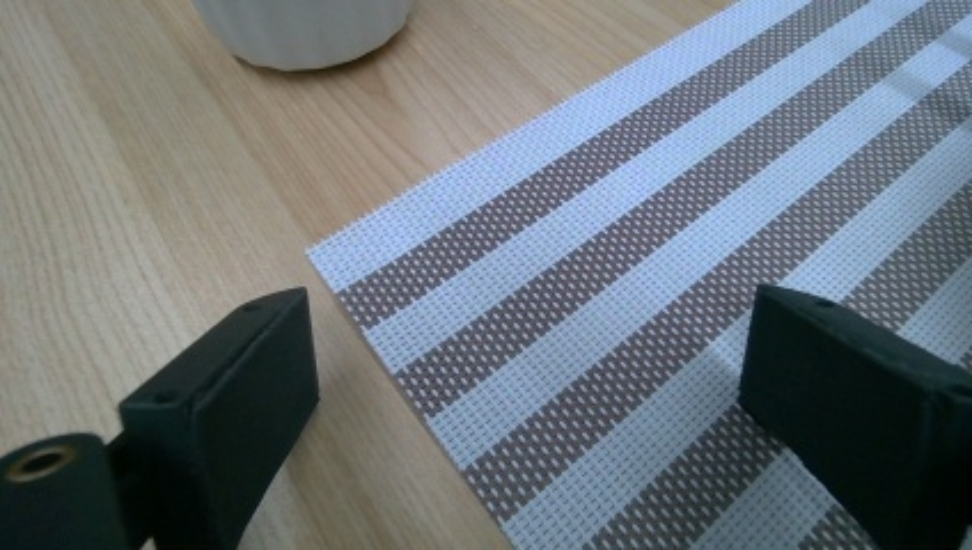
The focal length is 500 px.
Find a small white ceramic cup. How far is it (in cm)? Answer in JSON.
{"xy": [287, 35], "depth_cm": 12.8}
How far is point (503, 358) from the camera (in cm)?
10.2
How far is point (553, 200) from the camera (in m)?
0.12
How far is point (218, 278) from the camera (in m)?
0.11
